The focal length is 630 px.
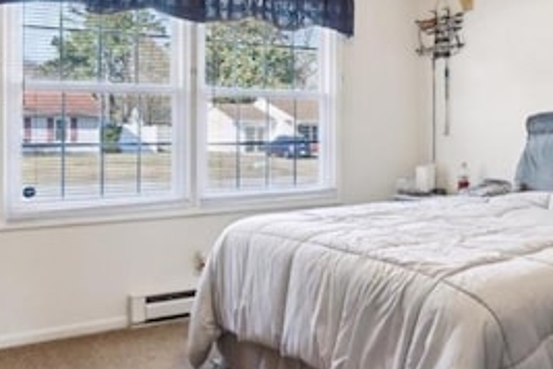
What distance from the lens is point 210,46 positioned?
13.2 ft

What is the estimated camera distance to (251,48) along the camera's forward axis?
4.21 metres

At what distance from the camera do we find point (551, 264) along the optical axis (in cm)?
197

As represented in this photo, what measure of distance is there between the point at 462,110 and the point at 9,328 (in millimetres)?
3260

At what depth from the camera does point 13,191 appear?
346 cm

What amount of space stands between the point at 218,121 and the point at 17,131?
48.1 inches

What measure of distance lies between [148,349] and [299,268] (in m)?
1.37

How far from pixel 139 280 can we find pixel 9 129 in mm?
1147

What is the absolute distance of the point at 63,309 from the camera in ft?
11.8

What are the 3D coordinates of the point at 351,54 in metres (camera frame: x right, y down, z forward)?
(0.55, -0.96, 4.58)

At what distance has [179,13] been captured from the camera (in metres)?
3.79

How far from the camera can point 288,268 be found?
2.46 metres

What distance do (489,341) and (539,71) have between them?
2855 mm

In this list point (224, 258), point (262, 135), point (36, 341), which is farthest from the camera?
point (262, 135)

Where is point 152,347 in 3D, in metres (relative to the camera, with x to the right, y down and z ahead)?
(-0.65, 0.85, 3.43)

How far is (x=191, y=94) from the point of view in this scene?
13.0 ft

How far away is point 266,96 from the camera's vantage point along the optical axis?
14.1 feet

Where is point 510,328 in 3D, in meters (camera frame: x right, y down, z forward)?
(0.63, 0.38, 1.72)

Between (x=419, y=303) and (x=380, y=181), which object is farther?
(x=380, y=181)

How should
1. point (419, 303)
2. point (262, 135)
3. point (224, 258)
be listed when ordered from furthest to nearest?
point (262, 135), point (224, 258), point (419, 303)

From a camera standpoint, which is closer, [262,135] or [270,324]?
[270,324]

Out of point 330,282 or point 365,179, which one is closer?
point 330,282

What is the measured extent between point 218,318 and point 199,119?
1.50 meters
